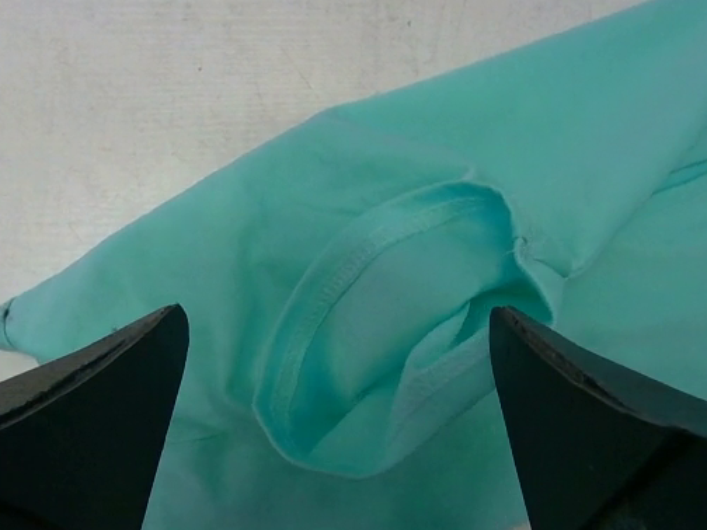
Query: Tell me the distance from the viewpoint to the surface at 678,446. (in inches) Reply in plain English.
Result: The camera sees the surface at 678,446 at a depth of 2.5 inches.
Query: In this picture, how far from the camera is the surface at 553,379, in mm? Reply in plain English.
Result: The range from the camera to the surface at 553,379 is 101 millimeters.
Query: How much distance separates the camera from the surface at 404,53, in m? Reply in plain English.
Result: The surface at 404,53 sits 0.273 meters from the camera.
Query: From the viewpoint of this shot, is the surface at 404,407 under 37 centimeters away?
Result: yes
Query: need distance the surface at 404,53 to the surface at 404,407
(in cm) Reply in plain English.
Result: From the surface at 404,53 to the surface at 404,407 it is 17.0 centimeters.
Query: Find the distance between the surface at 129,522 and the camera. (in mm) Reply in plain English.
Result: The surface at 129,522 has a depth from the camera of 114 millimeters.
